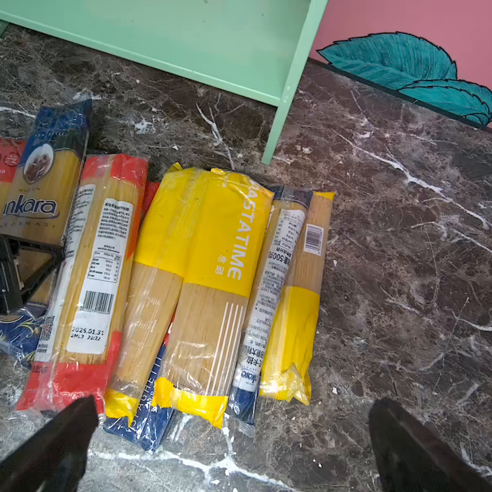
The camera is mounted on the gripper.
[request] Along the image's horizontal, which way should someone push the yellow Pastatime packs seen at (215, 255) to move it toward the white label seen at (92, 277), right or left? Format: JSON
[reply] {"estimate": "left"}
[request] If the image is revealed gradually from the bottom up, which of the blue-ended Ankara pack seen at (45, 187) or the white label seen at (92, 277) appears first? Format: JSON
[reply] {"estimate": "the white label"}
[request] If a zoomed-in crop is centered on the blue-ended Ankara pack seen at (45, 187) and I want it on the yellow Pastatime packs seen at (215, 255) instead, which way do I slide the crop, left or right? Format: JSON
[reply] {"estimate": "right"}
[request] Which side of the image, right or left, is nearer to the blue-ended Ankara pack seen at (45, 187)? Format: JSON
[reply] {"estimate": "left"}
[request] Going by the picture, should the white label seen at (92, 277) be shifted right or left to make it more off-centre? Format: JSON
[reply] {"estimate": "left"}
